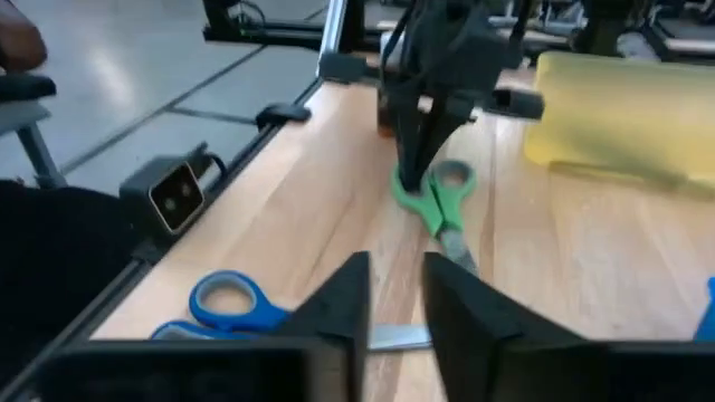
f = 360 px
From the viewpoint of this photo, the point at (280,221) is 289 millimeters away.
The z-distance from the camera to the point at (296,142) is 382 millimeters.
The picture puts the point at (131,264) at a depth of 258 millimeters.
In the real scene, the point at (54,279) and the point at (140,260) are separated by 337 millimeters, point to point.
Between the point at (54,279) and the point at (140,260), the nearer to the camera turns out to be the point at (140,260).
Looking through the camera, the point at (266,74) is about 2603 millimeters away.
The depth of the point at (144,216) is 251 millimeters.
